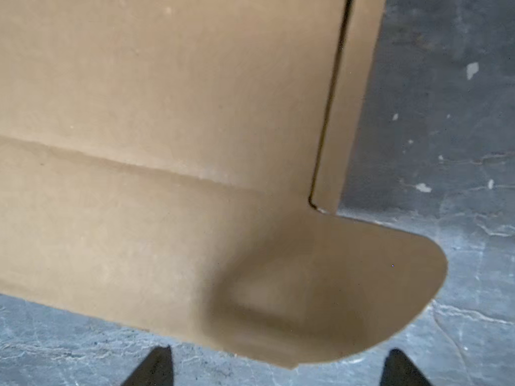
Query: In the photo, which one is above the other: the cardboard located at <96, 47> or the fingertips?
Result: The cardboard located at <96, 47> appears above the fingertips in the photo.
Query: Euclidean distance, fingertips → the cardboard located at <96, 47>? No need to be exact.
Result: Distance from the claw tips to the cardboard located at <96, 47> is estimated at 10 cm.
